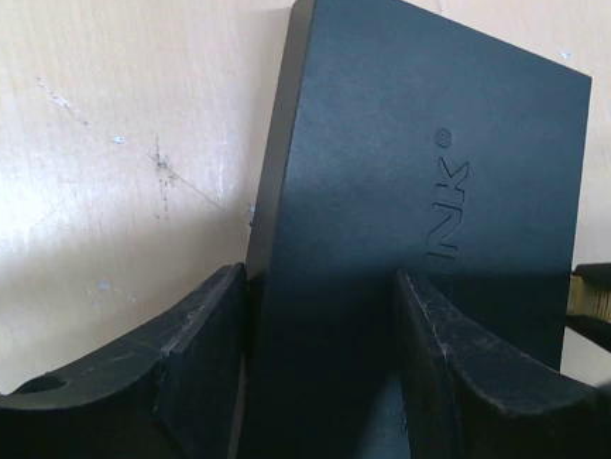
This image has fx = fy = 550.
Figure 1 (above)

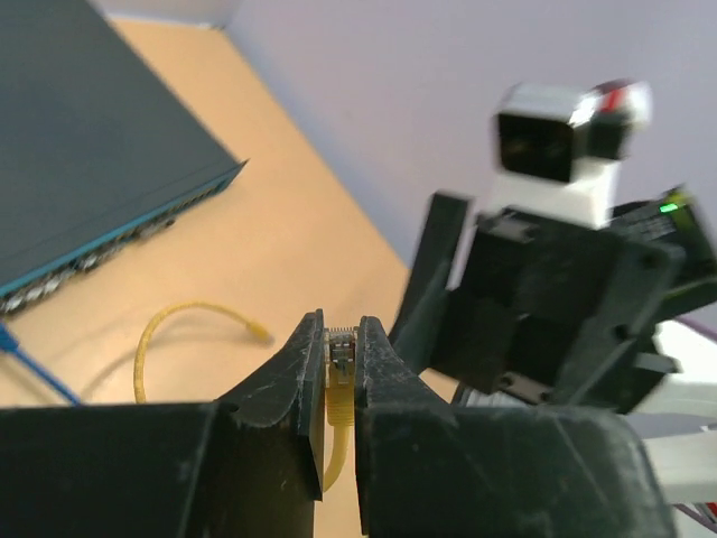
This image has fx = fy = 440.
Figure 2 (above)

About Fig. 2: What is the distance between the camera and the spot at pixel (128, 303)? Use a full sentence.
The picture puts the spot at pixel (128, 303) at a depth of 39.2 centimeters.
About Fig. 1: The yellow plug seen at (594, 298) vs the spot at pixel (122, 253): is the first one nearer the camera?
nope
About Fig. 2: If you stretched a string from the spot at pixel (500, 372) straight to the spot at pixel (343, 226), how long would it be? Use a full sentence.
Between the spot at pixel (500, 372) and the spot at pixel (343, 226), the distance is 49.1 centimeters.
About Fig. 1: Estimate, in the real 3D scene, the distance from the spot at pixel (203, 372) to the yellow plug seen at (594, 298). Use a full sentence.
Measured in 3D, the distance from the spot at pixel (203, 372) to the yellow plug seen at (594, 298) is 13.3 centimeters.
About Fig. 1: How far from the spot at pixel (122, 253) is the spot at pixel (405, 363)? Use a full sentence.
The spot at pixel (405, 363) and the spot at pixel (122, 253) are 7.8 centimeters apart.
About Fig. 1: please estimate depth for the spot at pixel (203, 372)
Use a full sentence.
The depth of the spot at pixel (203, 372) is 10.7 centimeters.
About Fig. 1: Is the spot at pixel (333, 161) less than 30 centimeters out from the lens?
yep
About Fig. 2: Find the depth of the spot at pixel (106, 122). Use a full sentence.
The spot at pixel (106, 122) lies at roughly 42.2 centimeters from the camera.
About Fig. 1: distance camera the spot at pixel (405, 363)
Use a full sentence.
Looking through the camera, the spot at pixel (405, 363) is about 12.9 centimeters away.
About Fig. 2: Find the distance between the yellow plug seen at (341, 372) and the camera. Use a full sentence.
Measured from the camera, the yellow plug seen at (341, 372) is 11.9 centimeters away.
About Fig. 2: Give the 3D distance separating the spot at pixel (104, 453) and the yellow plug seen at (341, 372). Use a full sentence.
The Euclidean distance from the spot at pixel (104, 453) to the yellow plug seen at (341, 372) measures 9.0 centimeters.
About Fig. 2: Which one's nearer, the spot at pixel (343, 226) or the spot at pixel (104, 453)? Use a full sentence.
Between the spot at pixel (343, 226) and the spot at pixel (104, 453), the one more in the foreground is the spot at pixel (104, 453).
